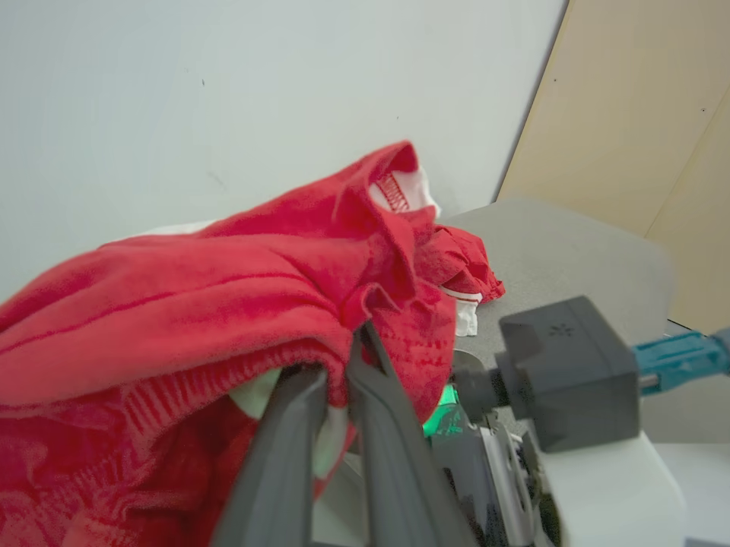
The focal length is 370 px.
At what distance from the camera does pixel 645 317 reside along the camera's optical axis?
0.661 meters

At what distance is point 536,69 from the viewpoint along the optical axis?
4.993ft

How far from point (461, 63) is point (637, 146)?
688 mm

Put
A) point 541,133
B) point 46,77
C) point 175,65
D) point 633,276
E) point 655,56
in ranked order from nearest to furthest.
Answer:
point 46,77, point 175,65, point 633,276, point 655,56, point 541,133

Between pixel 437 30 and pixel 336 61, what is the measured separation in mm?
357

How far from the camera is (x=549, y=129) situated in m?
1.455

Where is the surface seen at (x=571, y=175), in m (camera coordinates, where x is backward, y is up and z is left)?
(-1.463, 0.367, -0.770)

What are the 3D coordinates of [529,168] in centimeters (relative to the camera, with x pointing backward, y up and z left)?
(-153.9, 41.5, -64.8)

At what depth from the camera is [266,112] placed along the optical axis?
0.709 m

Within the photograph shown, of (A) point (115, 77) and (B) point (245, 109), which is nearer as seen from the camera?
(A) point (115, 77)

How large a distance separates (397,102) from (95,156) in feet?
2.386

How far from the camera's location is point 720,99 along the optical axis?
1128 mm

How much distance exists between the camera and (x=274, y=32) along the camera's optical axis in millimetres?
654

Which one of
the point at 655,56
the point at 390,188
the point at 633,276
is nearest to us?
the point at 390,188

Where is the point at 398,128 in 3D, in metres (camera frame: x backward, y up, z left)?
(-1.034, 0.395, -0.089)

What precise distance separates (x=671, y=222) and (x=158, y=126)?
5.035 ft

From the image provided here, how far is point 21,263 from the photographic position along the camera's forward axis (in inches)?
19.31

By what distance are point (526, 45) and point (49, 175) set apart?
4.944 feet

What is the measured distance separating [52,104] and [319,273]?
58.5 cm

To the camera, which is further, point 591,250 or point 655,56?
point 655,56

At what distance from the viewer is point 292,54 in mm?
698

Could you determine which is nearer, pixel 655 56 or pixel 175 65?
pixel 175 65

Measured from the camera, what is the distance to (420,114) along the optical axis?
1.087 meters
